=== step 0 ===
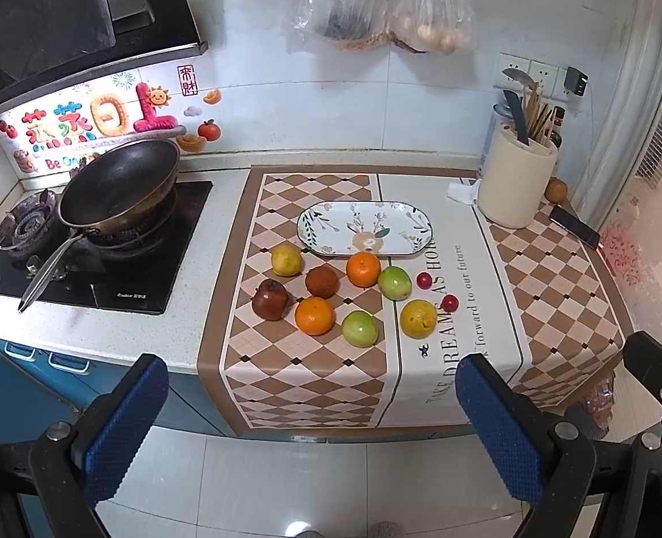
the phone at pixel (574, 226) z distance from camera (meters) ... 0.74
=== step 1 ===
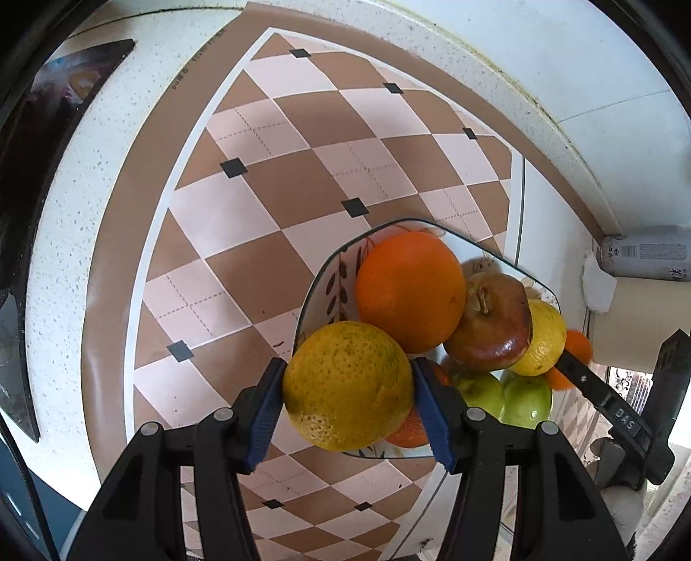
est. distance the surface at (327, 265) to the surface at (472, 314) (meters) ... 0.09
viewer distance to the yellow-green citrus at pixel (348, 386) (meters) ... 0.09
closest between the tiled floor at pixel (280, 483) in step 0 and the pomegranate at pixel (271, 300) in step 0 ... pomegranate
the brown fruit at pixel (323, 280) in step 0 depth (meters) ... 0.60
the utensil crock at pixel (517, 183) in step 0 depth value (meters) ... 0.66
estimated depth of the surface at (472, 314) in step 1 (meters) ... 0.14
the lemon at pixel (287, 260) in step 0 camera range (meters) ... 0.63
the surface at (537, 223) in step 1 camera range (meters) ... 0.23
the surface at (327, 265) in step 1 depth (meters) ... 0.13
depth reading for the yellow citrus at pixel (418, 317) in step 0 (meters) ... 0.55
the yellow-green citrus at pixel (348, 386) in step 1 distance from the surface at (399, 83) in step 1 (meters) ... 0.23
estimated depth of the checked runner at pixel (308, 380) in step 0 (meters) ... 0.55
